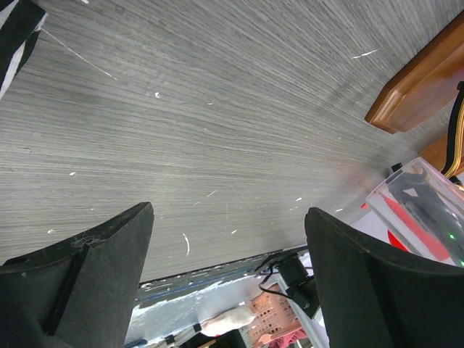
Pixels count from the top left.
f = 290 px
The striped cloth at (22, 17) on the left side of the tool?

yep

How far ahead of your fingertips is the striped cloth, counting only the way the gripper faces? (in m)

about 0.019 m

